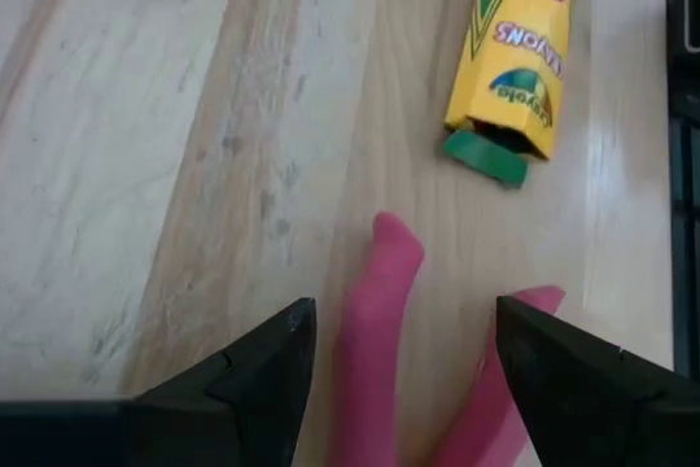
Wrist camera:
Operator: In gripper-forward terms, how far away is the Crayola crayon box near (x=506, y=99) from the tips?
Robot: approx. 1.6in
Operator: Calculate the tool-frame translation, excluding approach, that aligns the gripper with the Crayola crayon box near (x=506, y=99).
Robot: right: 1.3in, up: 2.0in
